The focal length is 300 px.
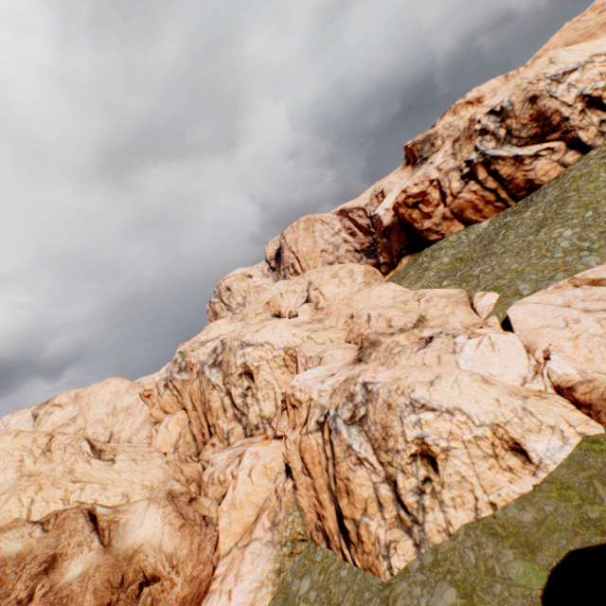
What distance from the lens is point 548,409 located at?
1641 centimetres

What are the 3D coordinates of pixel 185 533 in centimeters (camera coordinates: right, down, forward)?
(-798, 1560, 2050)

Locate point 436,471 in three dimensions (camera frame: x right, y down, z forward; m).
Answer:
(6.90, 8.66, 15.61)

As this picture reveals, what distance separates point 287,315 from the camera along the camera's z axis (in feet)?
183

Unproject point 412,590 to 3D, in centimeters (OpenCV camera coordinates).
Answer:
(501, 1316, 1388)

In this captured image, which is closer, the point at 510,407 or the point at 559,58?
the point at 510,407

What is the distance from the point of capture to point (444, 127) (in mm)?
61969

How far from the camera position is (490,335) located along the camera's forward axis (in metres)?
20.5

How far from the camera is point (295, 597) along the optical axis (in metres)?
17.7

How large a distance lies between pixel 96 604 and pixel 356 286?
4510 centimetres

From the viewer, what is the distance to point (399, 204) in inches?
2169

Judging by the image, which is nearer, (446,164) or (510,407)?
(510,407)

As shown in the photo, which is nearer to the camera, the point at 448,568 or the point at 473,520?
the point at 448,568

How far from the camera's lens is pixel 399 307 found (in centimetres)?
3438

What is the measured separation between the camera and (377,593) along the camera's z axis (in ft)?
48.6

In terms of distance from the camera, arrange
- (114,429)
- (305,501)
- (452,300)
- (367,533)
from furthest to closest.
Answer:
(114,429) → (452,300) → (305,501) → (367,533)

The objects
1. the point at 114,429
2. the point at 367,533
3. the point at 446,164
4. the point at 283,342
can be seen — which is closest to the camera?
the point at 367,533

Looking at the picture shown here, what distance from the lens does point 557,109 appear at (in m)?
38.3

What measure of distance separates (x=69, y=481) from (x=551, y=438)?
3220 centimetres

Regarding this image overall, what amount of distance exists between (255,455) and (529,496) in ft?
65.0

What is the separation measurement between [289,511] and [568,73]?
2279 inches

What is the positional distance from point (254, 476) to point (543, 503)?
19.4 meters

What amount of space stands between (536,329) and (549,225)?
1714 cm
